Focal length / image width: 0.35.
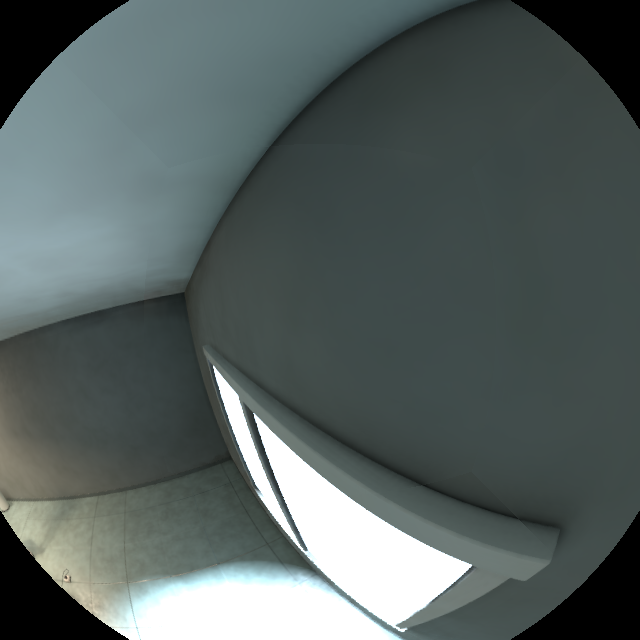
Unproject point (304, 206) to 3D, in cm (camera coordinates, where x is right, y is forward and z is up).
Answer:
(-1.8, 24.1, 13.4)

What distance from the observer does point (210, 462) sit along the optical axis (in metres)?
2.56

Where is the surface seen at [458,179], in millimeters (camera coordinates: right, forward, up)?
(91, 107, 92)

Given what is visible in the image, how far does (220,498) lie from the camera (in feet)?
6.42

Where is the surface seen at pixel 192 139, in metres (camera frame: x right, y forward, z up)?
(-0.177, 0.204, 0.251)

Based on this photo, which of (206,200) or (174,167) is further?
(206,200)

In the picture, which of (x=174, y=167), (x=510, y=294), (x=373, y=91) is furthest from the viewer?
(x=174, y=167)

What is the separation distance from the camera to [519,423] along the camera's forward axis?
99 millimetres

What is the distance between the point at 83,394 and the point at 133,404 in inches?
29.43

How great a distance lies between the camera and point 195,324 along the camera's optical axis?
170.1cm

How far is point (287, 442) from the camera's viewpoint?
0.34 m

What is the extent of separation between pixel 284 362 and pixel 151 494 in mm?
3519

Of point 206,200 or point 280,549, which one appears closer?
point 206,200

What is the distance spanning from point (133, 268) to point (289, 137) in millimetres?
947

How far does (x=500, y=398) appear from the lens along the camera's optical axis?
0.368ft

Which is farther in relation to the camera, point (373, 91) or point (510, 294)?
point (373, 91)

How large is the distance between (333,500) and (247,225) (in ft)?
1.78

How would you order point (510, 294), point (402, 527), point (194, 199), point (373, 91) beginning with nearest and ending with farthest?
point (510, 294) → point (373, 91) → point (402, 527) → point (194, 199)

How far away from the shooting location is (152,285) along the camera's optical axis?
1.33 m

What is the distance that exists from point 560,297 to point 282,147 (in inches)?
13.70

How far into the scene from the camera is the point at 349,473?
0.21 m

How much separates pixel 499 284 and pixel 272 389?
1.411ft

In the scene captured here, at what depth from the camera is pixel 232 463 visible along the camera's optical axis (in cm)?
266.1
